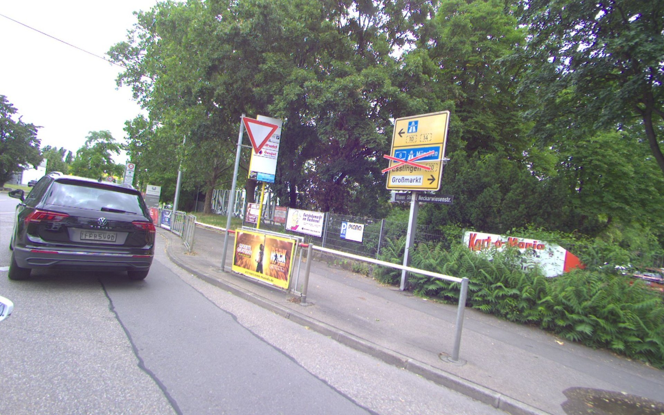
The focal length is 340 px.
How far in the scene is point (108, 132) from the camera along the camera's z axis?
6447 cm

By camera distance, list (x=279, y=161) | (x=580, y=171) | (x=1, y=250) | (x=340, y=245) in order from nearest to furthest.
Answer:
1. (x=1, y=250)
2. (x=340, y=245)
3. (x=279, y=161)
4. (x=580, y=171)

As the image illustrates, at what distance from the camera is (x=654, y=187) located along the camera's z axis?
2494 centimetres

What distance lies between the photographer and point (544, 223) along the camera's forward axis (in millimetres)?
7400

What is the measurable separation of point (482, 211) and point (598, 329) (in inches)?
120

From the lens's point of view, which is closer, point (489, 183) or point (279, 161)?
point (489, 183)

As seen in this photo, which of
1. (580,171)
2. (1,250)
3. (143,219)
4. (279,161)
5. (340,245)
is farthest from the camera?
(580,171)

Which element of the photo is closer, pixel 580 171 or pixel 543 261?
pixel 543 261

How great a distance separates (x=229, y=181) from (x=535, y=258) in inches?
1200

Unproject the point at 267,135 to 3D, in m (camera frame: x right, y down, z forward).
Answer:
(-1.48, -1.77, 7.73)

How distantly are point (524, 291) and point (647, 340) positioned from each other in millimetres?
1742

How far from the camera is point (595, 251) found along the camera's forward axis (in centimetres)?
594

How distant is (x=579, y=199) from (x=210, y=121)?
1245 inches

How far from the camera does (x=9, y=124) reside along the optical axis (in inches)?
1824

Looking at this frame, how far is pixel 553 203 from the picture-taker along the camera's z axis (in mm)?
7408

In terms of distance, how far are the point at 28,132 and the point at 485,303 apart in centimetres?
6022

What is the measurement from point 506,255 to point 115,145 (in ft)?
248

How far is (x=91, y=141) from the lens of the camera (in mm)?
63789

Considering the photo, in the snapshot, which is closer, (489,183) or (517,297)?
(517,297)

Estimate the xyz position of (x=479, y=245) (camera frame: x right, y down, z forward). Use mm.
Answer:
(3149, 597, 7337)

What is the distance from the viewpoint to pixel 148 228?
5509mm

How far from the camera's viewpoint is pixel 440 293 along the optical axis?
310 inches

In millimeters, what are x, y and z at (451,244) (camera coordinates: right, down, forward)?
(2782, 628, 8046)
